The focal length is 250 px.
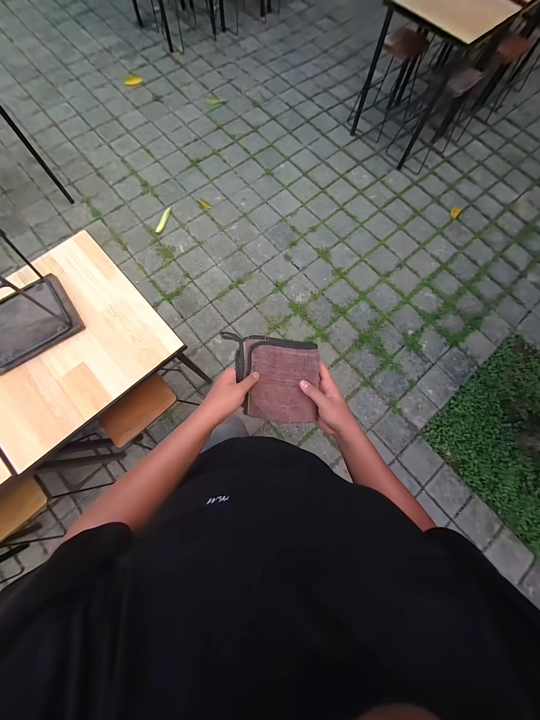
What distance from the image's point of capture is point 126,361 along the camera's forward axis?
32.90 inches

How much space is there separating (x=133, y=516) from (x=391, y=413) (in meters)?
1.570

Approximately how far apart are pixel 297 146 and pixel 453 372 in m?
2.228

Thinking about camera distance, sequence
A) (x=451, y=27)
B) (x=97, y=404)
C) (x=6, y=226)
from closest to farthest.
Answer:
(x=97, y=404)
(x=451, y=27)
(x=6, y=226)

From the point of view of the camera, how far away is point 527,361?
173.6 cm

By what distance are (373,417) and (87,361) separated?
58.87 inches

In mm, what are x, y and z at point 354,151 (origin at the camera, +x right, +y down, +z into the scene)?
(730, -1800, 2175)

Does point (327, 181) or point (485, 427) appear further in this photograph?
point (327, 181)

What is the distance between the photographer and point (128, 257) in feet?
5.943

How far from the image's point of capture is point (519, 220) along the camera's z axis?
1977mm

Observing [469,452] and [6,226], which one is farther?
[6,226]

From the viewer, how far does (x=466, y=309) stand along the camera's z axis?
5.831 feet

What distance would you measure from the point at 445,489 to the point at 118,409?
1.777 m

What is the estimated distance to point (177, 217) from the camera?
193.4cm

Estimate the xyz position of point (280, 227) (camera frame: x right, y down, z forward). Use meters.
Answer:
(0.082, -1.018, 1.939)

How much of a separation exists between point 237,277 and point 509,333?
1944 mm

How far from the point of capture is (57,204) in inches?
74.96

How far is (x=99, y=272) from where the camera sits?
897mm

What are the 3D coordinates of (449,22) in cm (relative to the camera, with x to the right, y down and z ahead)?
(106.9, -201.1, 150.4)

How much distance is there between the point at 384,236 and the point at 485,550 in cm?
208.8

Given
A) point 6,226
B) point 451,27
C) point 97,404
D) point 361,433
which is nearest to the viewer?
point 361,433

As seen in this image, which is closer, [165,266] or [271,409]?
[271,409]

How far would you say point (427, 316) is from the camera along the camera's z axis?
177.8cm
